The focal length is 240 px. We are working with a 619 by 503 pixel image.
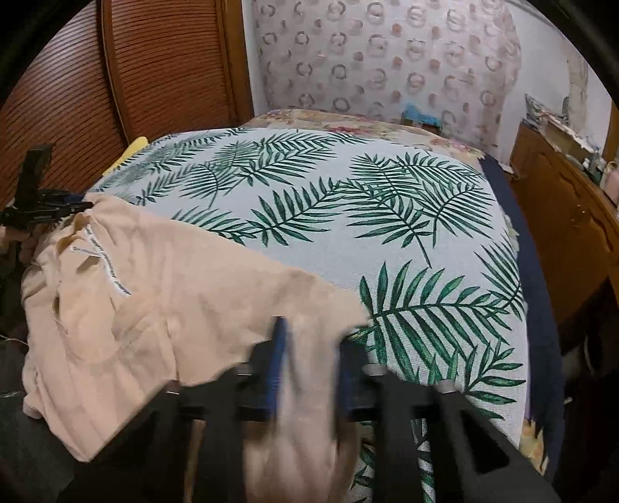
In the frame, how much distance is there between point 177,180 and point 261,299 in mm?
213

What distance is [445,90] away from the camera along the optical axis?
126.6 cm

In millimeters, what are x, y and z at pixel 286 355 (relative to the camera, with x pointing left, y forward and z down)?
(9, 96, 38)

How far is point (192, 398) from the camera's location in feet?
0.194

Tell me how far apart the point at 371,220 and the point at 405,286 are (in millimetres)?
60

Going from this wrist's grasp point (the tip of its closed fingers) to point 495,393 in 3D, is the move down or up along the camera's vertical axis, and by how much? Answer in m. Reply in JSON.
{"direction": "down", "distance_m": 0.031}

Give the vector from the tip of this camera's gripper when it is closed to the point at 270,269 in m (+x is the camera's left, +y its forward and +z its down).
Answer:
(0.022, 0.001, -0.033)

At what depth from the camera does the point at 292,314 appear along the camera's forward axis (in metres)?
0.111

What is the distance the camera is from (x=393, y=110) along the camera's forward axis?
1.584 metres

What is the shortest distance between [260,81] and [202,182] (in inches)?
89.81

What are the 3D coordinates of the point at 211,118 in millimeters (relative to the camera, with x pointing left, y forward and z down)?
(522, 1049, -783)

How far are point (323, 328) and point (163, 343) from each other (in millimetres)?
83

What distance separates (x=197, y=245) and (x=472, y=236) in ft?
0.665

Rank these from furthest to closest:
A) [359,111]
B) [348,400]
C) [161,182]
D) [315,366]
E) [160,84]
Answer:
1. [359,111]
2. [160,84]
3. [161,182]
4. [315,366]
5. [348,400]

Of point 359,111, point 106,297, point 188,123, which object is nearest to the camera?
point 106,297

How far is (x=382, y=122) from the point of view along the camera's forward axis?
115.2 centimetres

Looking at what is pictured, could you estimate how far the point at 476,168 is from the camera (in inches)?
31.07

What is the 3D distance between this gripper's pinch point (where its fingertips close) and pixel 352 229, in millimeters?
76

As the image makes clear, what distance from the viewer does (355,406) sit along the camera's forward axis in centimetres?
6.1

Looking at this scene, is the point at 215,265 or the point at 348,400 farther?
the point at 215,265

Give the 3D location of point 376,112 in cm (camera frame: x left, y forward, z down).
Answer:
(-56.2, 165.4, -124.8)

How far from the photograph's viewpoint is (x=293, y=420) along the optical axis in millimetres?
77

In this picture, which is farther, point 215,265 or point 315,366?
point 215,265

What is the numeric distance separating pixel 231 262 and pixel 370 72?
6.760 ft

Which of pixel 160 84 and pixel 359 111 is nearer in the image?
pixel 160 84

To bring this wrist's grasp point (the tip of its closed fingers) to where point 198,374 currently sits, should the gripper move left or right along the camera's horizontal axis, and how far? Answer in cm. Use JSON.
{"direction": "left", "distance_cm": 5.2}

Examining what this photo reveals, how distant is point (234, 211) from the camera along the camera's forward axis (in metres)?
0.187
